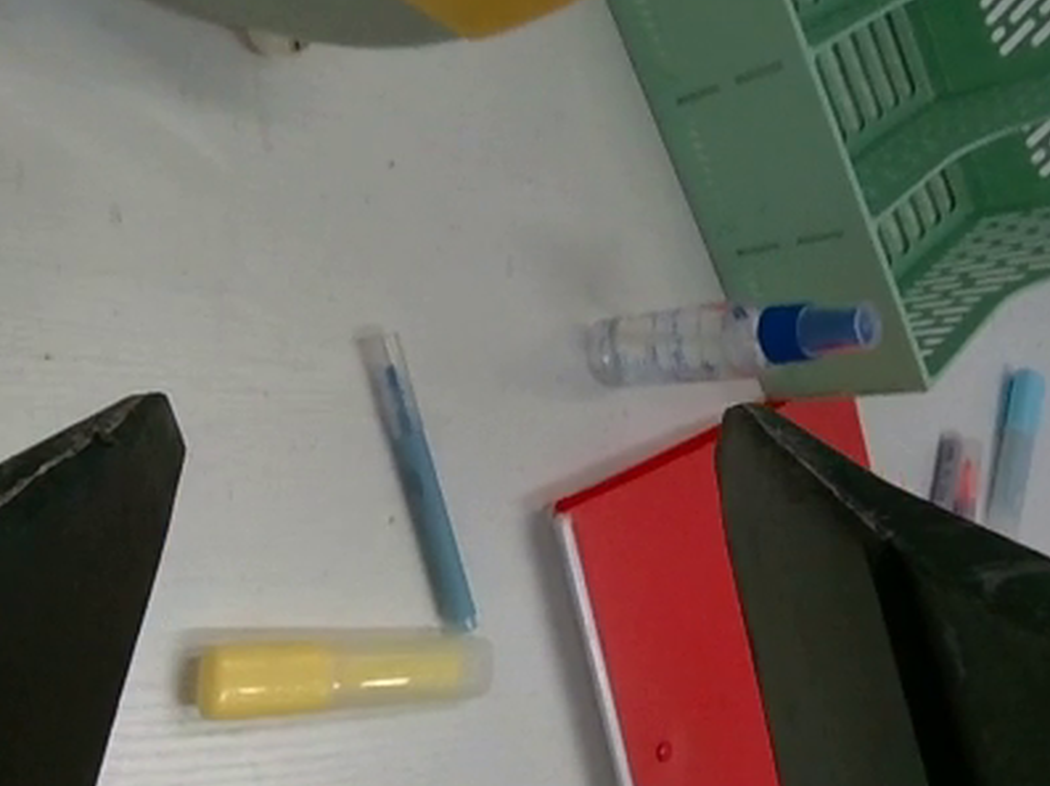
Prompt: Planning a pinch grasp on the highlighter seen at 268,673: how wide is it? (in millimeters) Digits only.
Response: 25

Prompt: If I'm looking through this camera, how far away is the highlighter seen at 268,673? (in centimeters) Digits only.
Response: 33.6

